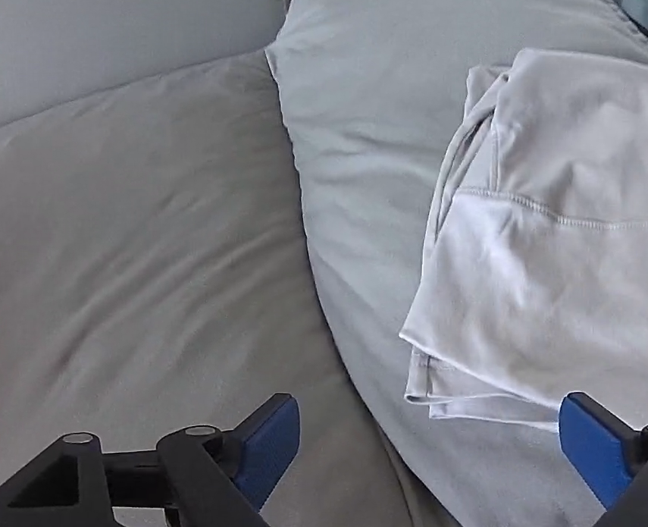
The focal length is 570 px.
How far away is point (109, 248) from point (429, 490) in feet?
0.881

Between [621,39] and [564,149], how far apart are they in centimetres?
18.1

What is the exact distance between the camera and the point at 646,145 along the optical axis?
0.896ft

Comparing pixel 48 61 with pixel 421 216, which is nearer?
pixel 421 216

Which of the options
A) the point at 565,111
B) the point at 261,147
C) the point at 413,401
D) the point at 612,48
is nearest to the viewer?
the point at 413,401

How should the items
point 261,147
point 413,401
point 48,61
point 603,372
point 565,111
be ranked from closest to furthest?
point 603,372 < point 413,401 < point 565,111 < point 261,147 < point 48,61

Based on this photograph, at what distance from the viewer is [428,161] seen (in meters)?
0.339

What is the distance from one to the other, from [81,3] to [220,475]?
597mm

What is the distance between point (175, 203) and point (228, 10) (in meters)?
0.268

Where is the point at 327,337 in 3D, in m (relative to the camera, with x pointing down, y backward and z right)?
(0.042, -0.325, 0.002)

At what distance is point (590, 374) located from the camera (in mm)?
216

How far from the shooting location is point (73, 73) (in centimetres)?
55.4

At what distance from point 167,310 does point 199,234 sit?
0.223ft

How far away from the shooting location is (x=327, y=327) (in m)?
0.329

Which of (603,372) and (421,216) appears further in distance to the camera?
(421,216)

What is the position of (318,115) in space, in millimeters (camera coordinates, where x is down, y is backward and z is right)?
(-115, -433, -6)

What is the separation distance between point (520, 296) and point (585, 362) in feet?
0.145

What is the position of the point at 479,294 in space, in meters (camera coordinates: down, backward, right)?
(0.015, -0.257, 0.072)

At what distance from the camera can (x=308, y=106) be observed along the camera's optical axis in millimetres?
451

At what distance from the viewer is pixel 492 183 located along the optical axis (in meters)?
0.278

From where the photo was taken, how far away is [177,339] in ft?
1.038

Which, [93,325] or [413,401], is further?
[93,325]

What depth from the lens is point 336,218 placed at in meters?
0.352
